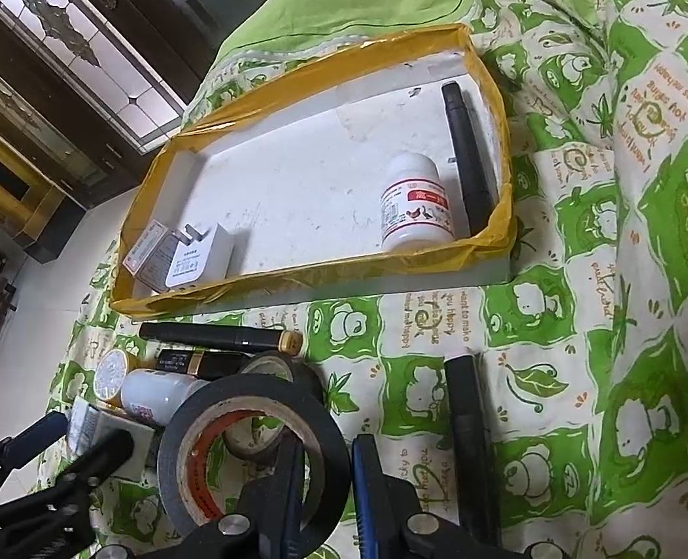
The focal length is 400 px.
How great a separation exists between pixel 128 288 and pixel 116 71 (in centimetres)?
157.4

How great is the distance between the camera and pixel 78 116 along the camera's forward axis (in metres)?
1.61

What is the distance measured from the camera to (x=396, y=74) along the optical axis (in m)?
0.28

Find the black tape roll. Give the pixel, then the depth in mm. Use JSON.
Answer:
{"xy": [255, 463], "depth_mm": 187}

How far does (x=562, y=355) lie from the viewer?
0.15 m

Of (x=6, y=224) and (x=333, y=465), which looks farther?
(x=6, y=224)

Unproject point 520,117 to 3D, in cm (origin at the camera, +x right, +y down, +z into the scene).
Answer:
(11.1, -10.6, 22.3)

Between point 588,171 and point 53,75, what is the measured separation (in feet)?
7.00

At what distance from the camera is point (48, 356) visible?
158.2cm

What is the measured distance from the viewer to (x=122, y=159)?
1.86 m

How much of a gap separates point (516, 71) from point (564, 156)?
80 mm

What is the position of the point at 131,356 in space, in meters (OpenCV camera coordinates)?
(-0.145, 0.048, 0.242)

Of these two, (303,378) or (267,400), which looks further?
(303,378)

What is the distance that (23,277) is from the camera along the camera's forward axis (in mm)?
2579

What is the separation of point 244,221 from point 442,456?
0.732 feet

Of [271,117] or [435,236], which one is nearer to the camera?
[435,236]

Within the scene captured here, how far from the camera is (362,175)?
0.867 feet

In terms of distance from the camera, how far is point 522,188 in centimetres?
20.0
